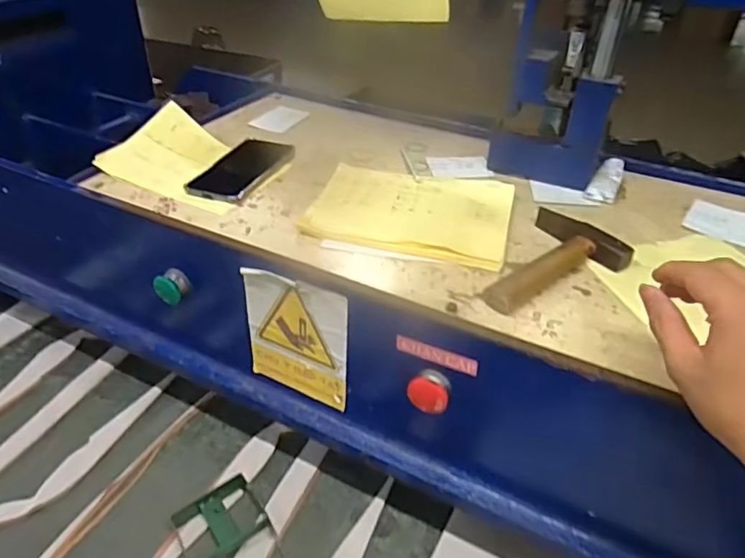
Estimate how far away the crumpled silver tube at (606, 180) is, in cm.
72.8
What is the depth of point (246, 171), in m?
0.72
